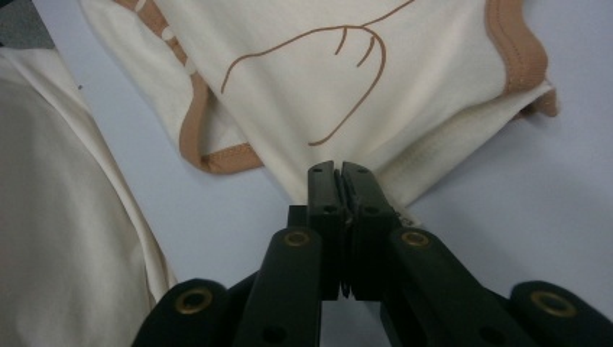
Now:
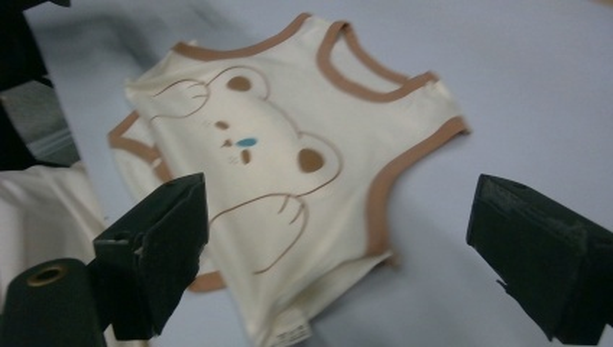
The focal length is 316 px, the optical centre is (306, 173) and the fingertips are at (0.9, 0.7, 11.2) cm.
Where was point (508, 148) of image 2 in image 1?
out of view
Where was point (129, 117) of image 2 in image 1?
out of view
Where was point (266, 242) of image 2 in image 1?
[324, 95]
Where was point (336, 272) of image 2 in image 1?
[451, 125]
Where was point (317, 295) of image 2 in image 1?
[417, 169]
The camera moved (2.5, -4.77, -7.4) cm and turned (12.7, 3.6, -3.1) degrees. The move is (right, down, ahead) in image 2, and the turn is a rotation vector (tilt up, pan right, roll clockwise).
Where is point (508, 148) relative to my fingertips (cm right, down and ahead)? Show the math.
Same point in image 1: out of view, so can't triangulate
Depth ≈ 22.9 cm
Right of the camera ≈ 14.8 cm
Down from the camera ≈ -1.8 cm
Offset = (right, down, depth) - fingertips = (14.8, -1.8, 22.9) - (0.9, 0.7, 11.2) = (13.9, -2.5, 11.7) cm
Would the fingertips close on that exact spot? no
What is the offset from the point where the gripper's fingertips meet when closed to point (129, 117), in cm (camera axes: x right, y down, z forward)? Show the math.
Same point in image 1: out of view, so can't triangulate
Depth ≈ 28.5 cm
Right of the camera = (x - centre x) · depth / focal length = (129 - 306) · 28.5 / 316 = -16.0 cm
Down from the camera = (y - centre y) · depth / focal length = (117 - 173) · 28.5 / 316 = -5.1 cm
Offset = (right, down, depth) - fingertips = (-16.0, -5.1, 28.5) - (0.9, 0.7, 11.2) = (-16.9, -5.8, 17.3) cm
Would the fingertips close on that exact spot? no
